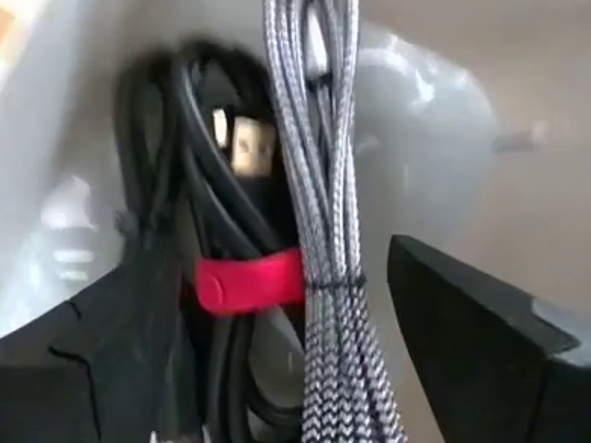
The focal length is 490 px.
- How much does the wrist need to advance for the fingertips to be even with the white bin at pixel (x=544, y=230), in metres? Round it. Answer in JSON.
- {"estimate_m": 0.05}
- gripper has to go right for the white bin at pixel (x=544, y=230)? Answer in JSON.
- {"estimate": true}
